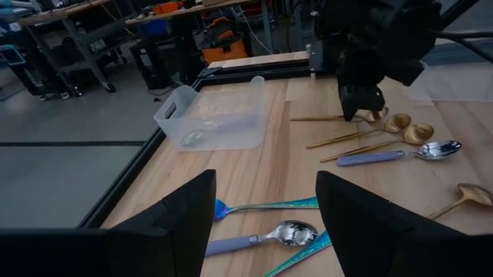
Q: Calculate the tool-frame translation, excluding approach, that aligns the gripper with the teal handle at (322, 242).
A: right by 7.6 cm and down by 15.7 cm
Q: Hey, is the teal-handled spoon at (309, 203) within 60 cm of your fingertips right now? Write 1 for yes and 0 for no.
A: 1
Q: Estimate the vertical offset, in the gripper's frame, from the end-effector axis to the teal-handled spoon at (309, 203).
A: down by 13.9 cm
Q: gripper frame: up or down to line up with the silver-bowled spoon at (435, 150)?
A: down
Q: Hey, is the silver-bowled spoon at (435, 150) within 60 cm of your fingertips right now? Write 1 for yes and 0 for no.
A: 1
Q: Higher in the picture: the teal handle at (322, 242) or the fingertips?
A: the fingertips
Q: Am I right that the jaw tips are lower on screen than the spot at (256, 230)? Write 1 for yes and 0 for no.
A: 0
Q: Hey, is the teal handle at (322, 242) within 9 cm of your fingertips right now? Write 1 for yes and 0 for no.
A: 0
